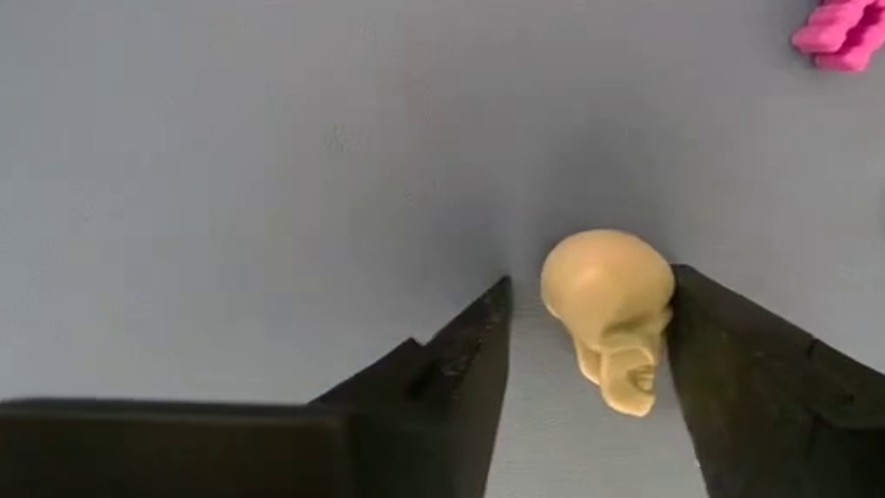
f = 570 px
the cream skull at pixel (607, 282), width
Tell me briefly.
It measures about 20 millimeters.
How far is the cream skull at pixel (607, 282) from me, looking through this camera? Tell me briefly.
Around 92 millimeters.
